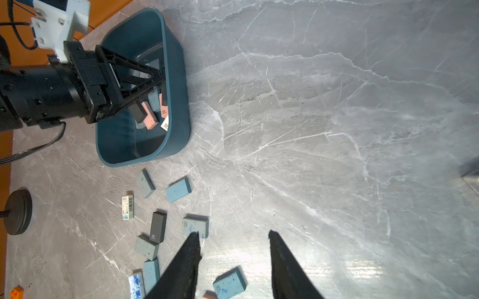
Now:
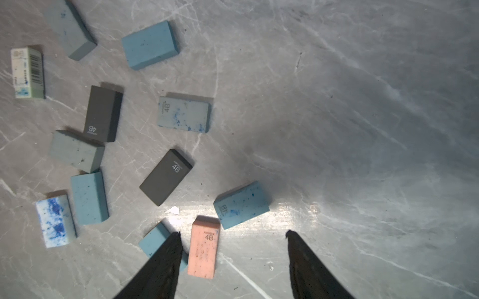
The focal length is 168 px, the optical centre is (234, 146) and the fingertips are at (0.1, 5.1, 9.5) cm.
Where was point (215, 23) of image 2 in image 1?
[207, 175]
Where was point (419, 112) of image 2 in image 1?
[332, 224]
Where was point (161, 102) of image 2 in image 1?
[183, 222]
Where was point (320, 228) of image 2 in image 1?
out of view
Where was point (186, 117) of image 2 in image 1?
[195, 229]
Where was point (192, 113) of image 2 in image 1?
[198, 227]
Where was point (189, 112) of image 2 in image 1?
[197, 227]
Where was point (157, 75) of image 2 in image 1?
[182, 203]
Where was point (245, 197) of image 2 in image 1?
[229, 281]
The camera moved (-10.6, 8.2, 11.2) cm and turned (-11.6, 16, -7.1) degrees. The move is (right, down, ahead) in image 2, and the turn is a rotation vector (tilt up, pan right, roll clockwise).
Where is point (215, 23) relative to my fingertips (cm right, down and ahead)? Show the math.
Match in image 1: (207, 175)
Lens distortion: small, but non-square pixels can throw off triangulation
Depth ≈ 14.9 cm
Right of the camera ≈ -1.7 cm
Down from the camera ≈ -10.1 cm
From the fingertips = (right, down, depth) - fingertips = (-1.7, -10.1, 14.9) - (0.1, 5.1, 9.5) = (-1.8, -15.2, 5.4) cm
If I closed now, would that point be between the fingertips? no
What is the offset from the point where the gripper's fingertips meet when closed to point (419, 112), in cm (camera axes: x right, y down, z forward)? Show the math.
Match in image 1: (332, 224)
Lens distortion: small
Without the rotation = (332, 224) rotated by (11.6, -16, 7.1) degrees = (266, 187)
Parallax in x = 266 - 419 = -153 px
Pixels from centre = 266 - 234 = 32 px
Depth = (focal length × move right - pixels from centre × move ahead) / parallax = (168 × (-10.6) - 32 × 11.2) / (-153) = (-1780.8 - 358.4) / (-153) = -2139.2 / (-153) = 14.0 cm
Right of the camera ≈ 15.5 cm
Down from the camera ≈ -2.6 cm
From the fingertips = (right, down, depth) - fingertips = (15.5, -2.6, 14.0) - (0.1, 5.1, 9.5) = (15.4, -7.7, 4.5) cm
If I closed now, would that point be between the fingertips? no
